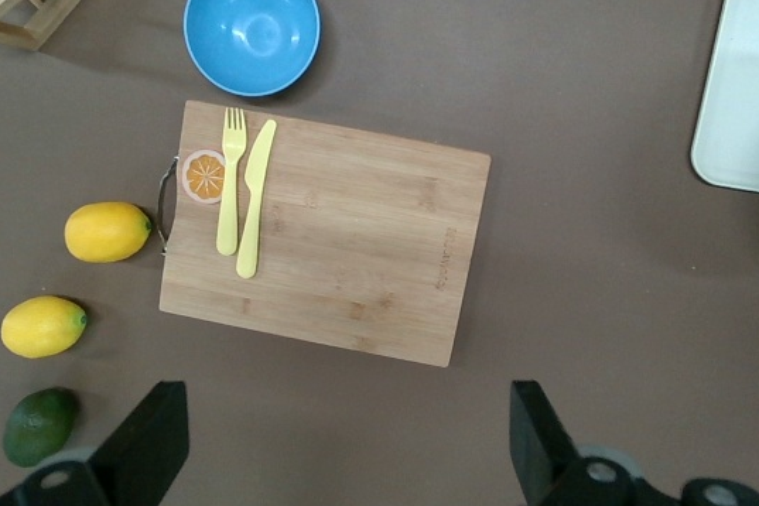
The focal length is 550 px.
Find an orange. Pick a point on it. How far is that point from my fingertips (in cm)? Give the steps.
Where the fingertips would meet: at (350, 392), depth ≈ 16.4 cm
Orange: at (202, 168), depth ≈ 58.7 cm
Forward = object depth - fingertip depth = 58.7 - 16.4 = 42.3 cm
Right of the fingertips ≈ -18.5 cm
Down from the fingertips ≈ -8.0 cm
Total distance = sqrt(forward^2 + right^2 + down^2) = sqrt(42.3^2 + (-18.5)^2 + (-8.0)^2) = 46.9 cm
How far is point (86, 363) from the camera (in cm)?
63.0
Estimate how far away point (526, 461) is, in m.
0.132
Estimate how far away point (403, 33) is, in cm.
57.5
